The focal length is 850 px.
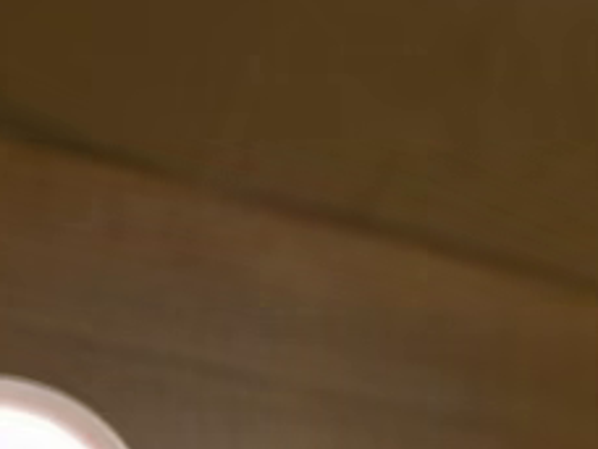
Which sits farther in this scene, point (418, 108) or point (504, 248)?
point (504, 248)

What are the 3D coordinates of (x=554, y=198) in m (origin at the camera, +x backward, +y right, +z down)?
(-0.690, 0.203, -0.020)

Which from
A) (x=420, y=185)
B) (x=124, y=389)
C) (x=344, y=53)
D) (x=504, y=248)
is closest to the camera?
(x=124, y=389)

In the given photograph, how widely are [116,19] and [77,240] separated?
0.510 ft

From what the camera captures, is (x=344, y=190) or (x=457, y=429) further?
(x=344, y=190)

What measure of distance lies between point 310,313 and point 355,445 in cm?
10.8

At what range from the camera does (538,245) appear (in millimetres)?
737

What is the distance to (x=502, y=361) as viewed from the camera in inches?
26.97

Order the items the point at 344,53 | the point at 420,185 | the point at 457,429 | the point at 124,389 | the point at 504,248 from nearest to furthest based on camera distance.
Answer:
the point at 124,389, the point at 344,53, the point at 457,429, the point at 420,185, the point at 504,248

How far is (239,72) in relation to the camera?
599 mm

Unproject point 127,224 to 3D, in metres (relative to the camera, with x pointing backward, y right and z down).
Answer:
(-0.631, -0.128, 0.001)

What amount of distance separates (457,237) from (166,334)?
0.28m

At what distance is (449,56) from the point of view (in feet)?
1.92

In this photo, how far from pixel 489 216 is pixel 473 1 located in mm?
211

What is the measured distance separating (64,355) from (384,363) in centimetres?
23.7

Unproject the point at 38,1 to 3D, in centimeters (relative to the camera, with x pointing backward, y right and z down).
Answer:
(-55.8, -17.0, -14.5)

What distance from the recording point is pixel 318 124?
634mm

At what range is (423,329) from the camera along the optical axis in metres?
0.68

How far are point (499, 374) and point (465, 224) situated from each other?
0.416 ft

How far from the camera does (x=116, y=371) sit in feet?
1.80

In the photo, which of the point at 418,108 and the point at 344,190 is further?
the point at 344,190

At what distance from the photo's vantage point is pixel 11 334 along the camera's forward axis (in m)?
0.54

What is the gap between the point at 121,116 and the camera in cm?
63.1
